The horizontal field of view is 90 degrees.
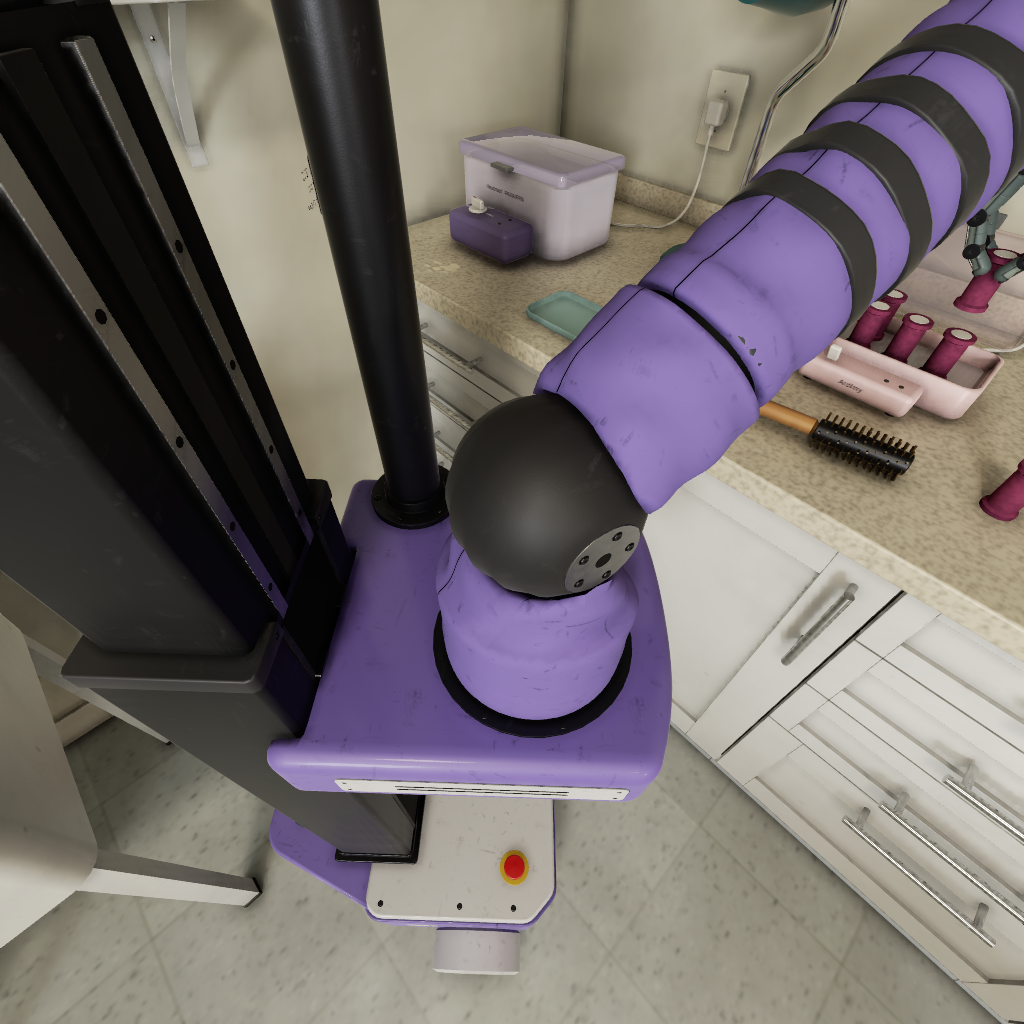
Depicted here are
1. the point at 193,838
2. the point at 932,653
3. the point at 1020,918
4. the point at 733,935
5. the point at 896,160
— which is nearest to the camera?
the point at 896,160

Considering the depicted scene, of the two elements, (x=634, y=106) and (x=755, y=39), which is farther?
(x=634, y=106)

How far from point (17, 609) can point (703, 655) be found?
1.26m

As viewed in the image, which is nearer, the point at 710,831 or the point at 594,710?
the point at 594,710

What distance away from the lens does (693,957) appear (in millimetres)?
955

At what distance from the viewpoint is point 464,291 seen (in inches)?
33.74

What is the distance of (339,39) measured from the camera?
24.5cm

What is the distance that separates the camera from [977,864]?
67.8 centimetres

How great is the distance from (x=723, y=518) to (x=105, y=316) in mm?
680

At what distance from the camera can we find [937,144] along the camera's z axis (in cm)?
22.7

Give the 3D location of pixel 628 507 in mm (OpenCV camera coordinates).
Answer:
(58, -2, 252)

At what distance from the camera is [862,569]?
22.68 inches

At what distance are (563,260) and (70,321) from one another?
0.90 metres

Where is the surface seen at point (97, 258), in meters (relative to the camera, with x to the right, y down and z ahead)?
(-0.154, -0.094, 0.189)

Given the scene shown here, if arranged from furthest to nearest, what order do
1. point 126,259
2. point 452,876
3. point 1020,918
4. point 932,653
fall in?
1. point 452,876
2. point 1020,918
3. point 932,653
4. point 126,259

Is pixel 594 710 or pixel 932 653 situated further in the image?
pixel 932 653

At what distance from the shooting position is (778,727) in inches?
32.82

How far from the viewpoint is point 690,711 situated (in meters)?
1.03

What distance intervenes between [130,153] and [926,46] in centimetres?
35.1

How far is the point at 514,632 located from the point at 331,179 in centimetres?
28.1

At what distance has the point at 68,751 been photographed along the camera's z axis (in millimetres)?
1173

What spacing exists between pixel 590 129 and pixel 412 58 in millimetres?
430

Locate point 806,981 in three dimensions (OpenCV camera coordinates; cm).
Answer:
(54.2, 86.4, 93.6)
